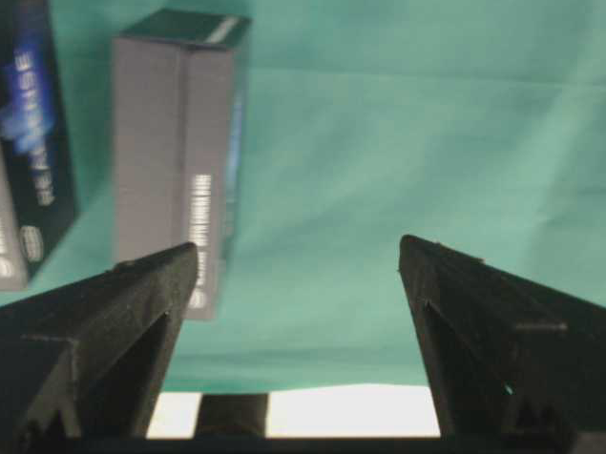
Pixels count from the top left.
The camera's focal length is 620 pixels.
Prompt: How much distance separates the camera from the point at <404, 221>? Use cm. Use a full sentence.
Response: The depth of the point at <404, 221> is 40.0 cm.

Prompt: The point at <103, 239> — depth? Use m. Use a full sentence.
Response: The distance from the camera to the point at <103, 239> is 0.404 m.

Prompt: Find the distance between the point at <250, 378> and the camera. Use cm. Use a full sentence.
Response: Seen from the camera, the point at <250, 378> lies at a depth of 45.2 cm.

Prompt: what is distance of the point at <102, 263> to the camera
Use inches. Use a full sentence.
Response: The z-distance from the camera to the point at <102, 263> is 16.2 in.

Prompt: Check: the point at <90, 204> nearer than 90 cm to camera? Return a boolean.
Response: True

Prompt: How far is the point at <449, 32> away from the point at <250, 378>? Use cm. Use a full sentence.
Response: The distance from the point at <449, 32> to the point at <250, 378> is 27.0 cm.

